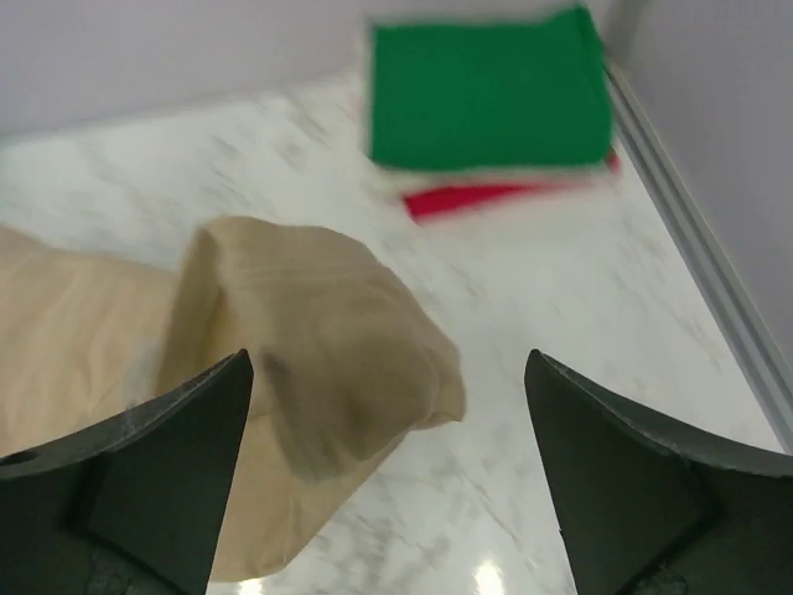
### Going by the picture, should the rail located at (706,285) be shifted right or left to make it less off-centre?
left

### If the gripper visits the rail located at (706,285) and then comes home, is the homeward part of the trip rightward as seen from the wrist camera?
no

